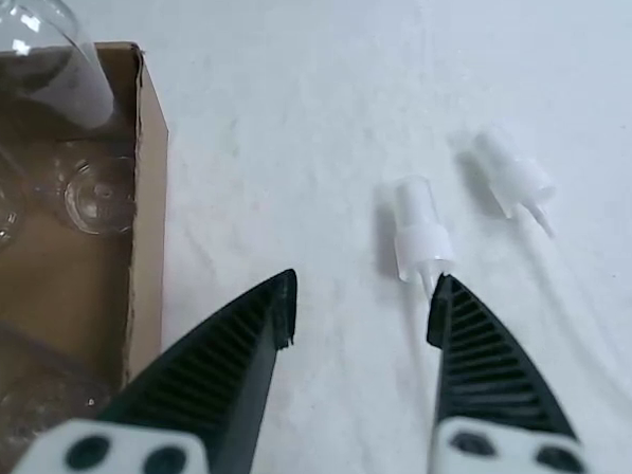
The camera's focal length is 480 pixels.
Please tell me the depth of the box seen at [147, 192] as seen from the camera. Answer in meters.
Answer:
0.171 meters
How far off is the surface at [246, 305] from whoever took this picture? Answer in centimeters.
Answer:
11.9 centimeters
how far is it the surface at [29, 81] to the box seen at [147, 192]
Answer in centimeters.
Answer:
5.1 centimeters
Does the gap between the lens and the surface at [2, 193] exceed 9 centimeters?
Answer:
yes
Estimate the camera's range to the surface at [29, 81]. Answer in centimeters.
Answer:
13.3 centimeters
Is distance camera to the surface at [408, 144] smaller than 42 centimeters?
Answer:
yes
